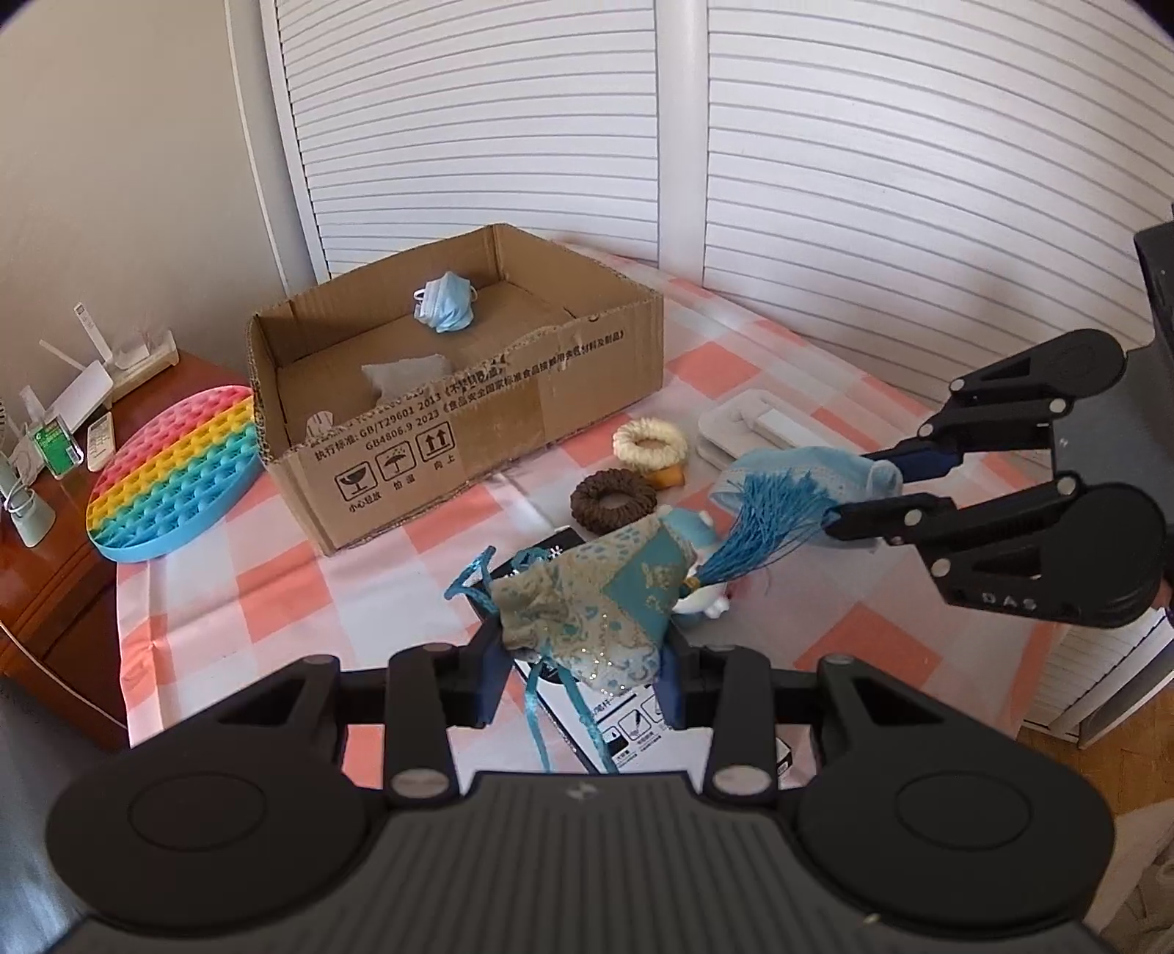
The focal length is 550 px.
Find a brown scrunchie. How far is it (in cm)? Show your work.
Position in the image: (646, 492)
Edges: (572, 514), (649, 483)
Span in pixels = sqrt((649 - 572)^2 + (514 - 483)^2) = 83 px
True span: about 4.7 cm
Depth = focal length * true span / span in pixels = 550 * 4.7 / 83 = 31.1 cm
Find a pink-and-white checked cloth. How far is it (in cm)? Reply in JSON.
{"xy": [238, 604], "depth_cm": 27.4}
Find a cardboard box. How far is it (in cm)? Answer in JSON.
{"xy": [564, 339], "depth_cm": 30.3}
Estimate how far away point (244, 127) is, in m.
0.67
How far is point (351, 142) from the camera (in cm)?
68.0
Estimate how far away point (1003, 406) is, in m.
0.17
